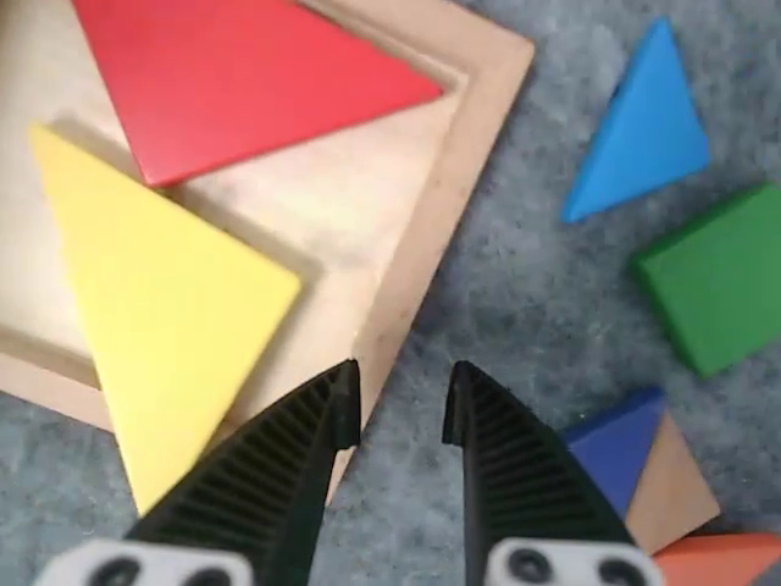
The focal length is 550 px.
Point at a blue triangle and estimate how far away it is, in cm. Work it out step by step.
Pixel: (641, 122)
Opposite edges: (604, 115), (708, 161)
Apparent span = √((708 - 604)² + (161 - 115)²) = 114 px
True span ≈ 2.5 cm
Depth = focal length · true span / apparent span = 550 · 2.5 / 114 = 12.1 cm
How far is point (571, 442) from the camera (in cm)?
14.0
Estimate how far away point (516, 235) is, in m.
0.138
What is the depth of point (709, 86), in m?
0.132
